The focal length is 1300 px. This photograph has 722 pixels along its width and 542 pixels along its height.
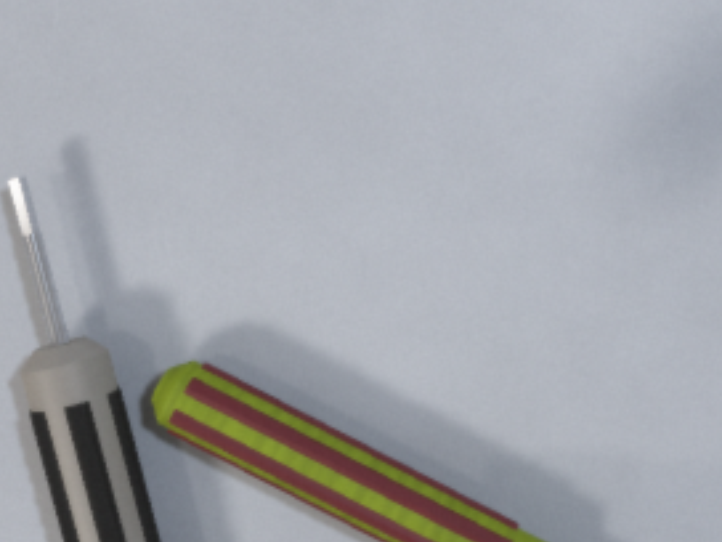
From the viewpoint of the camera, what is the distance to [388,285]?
0.777 ft

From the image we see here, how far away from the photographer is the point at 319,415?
24.2 centimetres

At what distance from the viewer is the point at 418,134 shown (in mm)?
232

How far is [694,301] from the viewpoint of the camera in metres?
0.229

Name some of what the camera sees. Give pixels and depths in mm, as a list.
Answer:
- screwdriver [386,500]: 229 mm

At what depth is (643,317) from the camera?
0.231 metres

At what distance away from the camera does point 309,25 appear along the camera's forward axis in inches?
9.15

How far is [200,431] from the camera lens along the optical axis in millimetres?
231
